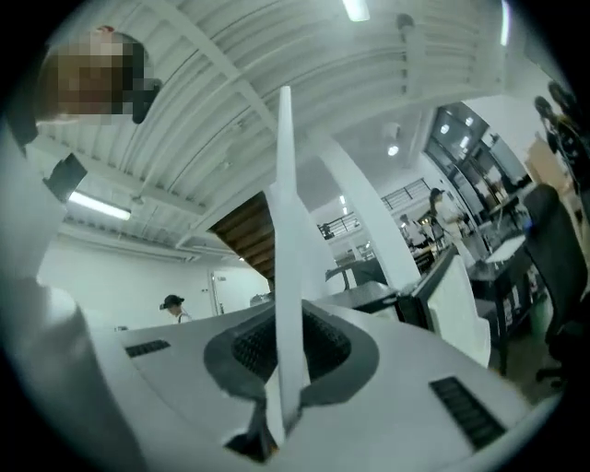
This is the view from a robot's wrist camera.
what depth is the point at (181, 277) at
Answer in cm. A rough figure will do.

Estimated at 254 centimetres.

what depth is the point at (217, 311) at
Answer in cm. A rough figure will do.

Estimated at 300 centimetres.

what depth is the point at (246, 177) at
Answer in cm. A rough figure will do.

Estimated at 172 centimetres.

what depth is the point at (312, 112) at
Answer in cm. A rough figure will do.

Estimated at 129 centimetres.

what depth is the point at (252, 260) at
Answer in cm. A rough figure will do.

Estimated at 298 centimetres.

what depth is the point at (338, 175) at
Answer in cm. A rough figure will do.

Estimated at 120 centimetres.

